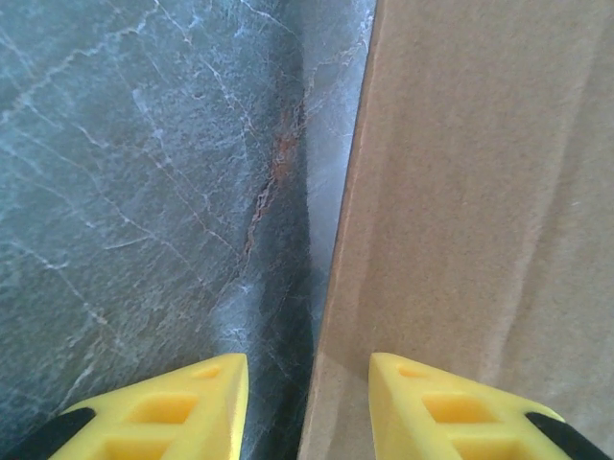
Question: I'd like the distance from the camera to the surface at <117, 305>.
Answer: 72 mm.

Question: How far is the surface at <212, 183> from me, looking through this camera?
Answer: 87 mm.

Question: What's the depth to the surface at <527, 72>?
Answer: 74 mm.

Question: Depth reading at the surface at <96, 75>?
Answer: 63 mm.

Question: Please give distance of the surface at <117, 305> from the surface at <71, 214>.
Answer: 20 mm.

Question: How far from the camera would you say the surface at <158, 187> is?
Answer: 76 mm.

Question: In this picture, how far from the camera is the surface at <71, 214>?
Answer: 63 mm.

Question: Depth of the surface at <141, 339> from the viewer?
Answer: 78 mm.

